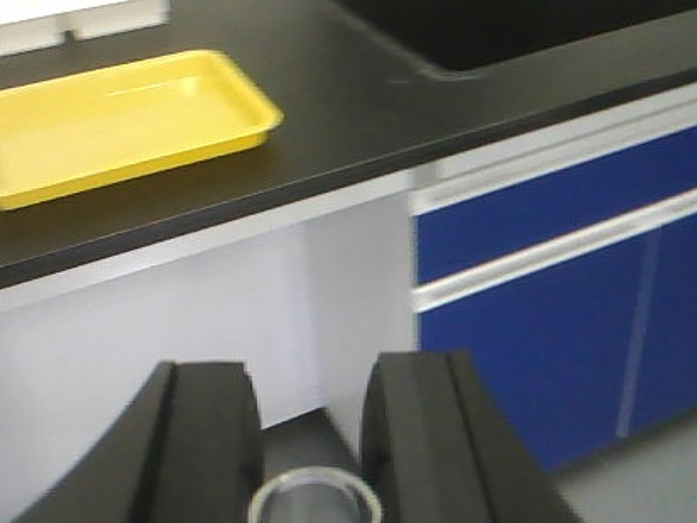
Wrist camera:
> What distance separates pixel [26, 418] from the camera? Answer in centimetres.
The depth is 127.8 cm.
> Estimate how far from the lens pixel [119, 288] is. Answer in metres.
Looks like 1.234 m.
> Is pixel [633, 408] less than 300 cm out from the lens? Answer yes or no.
Yes
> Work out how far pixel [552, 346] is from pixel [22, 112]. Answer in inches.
roughly 30.9 in
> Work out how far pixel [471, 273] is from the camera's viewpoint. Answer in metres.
It's about 1.069 m away.
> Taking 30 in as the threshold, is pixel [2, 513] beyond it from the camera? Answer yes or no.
Yes
